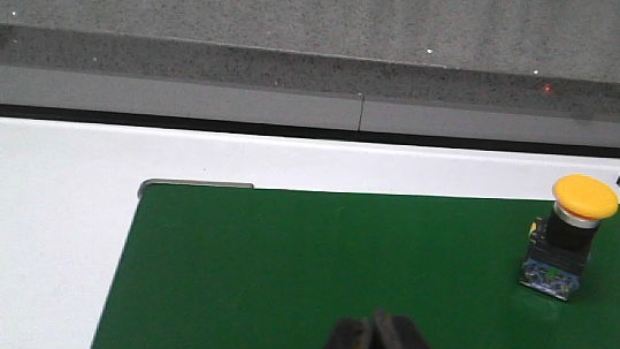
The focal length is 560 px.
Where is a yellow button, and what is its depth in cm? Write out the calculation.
Position in the image: (583, 198)
Edges: (552, 191), (617, 203)
Apparent span = √((617 − 552)² + (203 − 191)²) = 66 px
True span ≈ 3.7 cm
Distance = focal length × true span ÷ apparent span = 560 × 3.7 ÷ 66 = 31.4 cm
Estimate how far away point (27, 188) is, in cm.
48.6
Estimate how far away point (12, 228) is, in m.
0.447
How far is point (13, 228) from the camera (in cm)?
44.7
